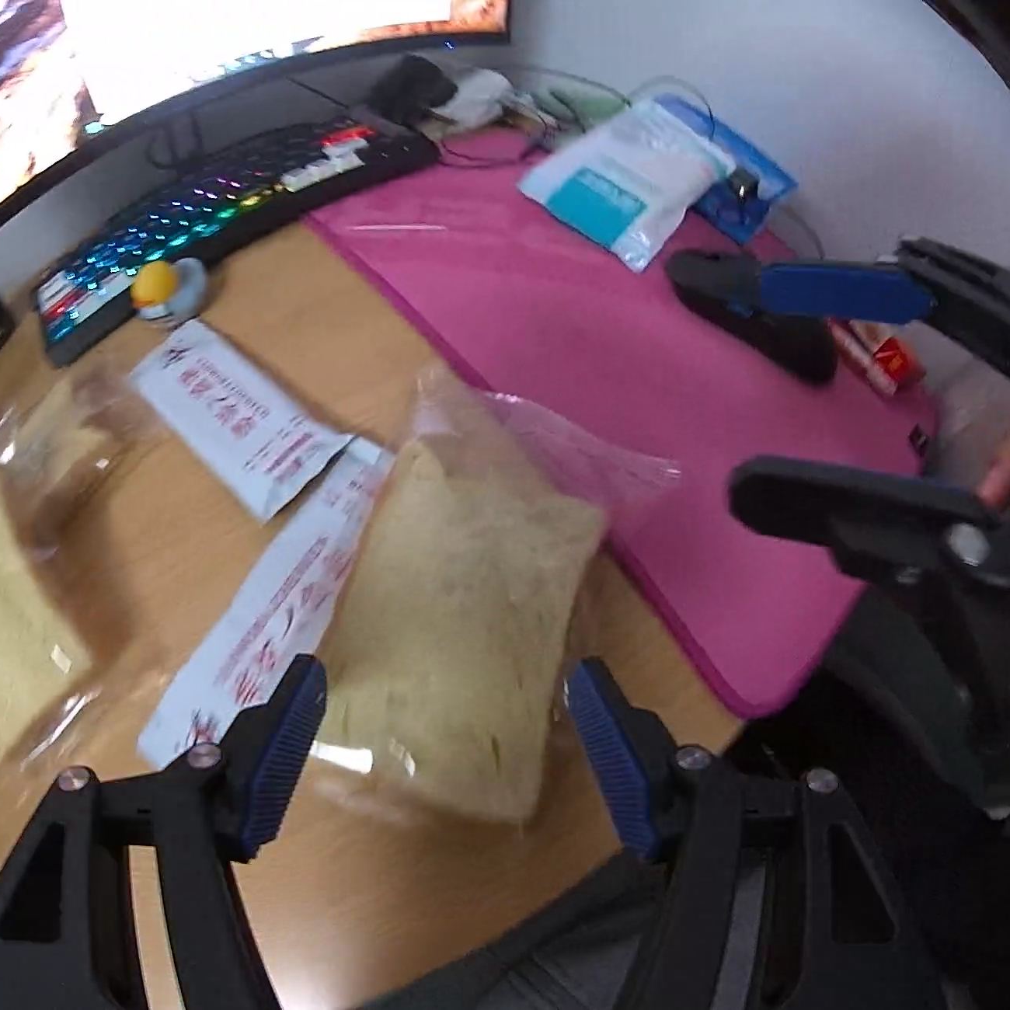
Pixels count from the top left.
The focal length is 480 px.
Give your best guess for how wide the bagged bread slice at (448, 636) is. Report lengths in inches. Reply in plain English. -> From the image, the width of the bagged bread slice at (448, 636) is estimated at 2.7 inches.
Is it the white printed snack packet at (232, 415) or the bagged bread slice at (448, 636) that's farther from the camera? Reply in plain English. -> Of the white printed snack packet at (232, 415) and the bagged bread slice at (448, 636), the more distant from the viewpoint is the white printed snack packet.
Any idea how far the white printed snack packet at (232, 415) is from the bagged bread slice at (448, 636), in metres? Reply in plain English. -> The distance from the white printed snack packet at (232, 415) to the bagged bread slice at (448, 636) is 0.132 metres.
